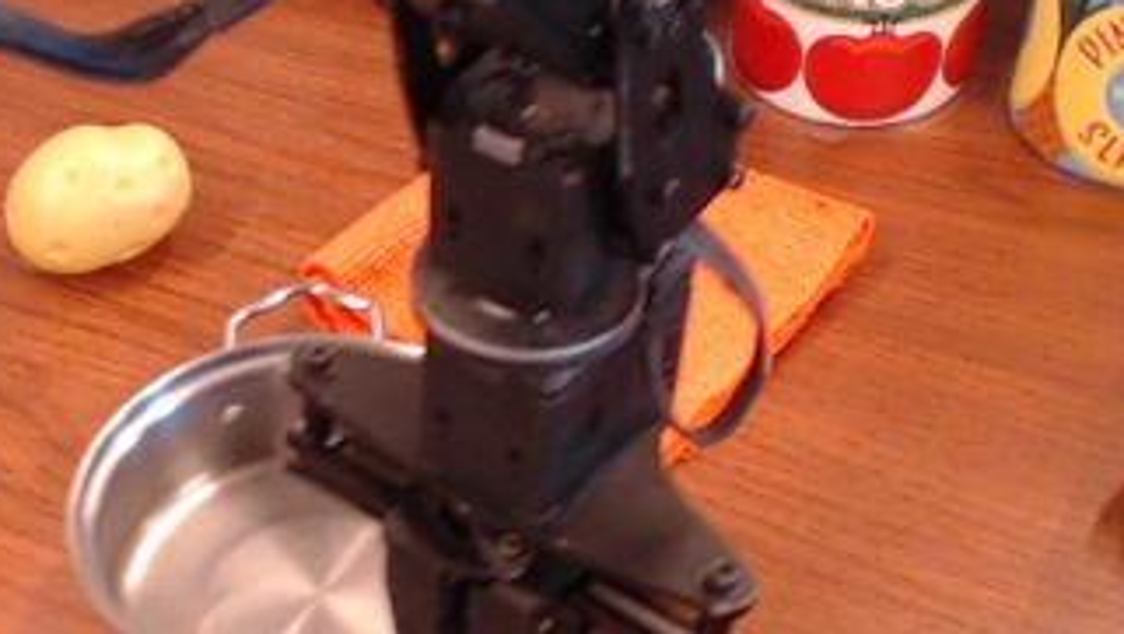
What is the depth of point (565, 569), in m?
0.391
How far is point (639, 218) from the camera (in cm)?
33.8
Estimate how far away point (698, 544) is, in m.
0.380
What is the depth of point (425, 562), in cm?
40.1
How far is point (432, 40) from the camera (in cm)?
31.7
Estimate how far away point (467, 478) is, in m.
0.383
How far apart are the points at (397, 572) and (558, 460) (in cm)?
4.9
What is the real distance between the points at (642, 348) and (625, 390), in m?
0.008
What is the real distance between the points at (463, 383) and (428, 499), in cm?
4.0
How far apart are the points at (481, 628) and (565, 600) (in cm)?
3.9
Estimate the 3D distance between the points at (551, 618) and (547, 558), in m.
0.012
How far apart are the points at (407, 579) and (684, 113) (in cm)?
11.1
